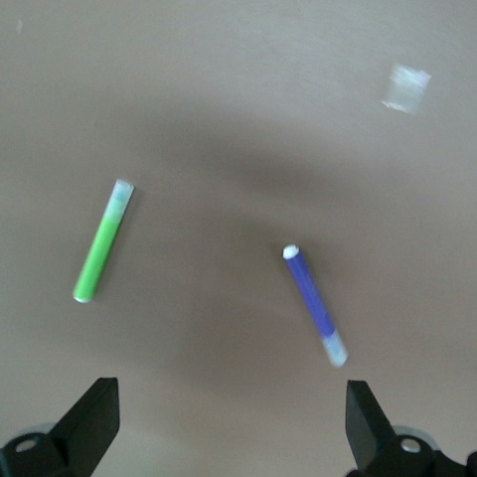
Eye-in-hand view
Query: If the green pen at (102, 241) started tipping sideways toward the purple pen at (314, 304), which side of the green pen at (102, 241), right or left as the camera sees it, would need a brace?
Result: right
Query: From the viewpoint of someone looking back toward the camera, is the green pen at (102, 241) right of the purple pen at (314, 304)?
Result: yes
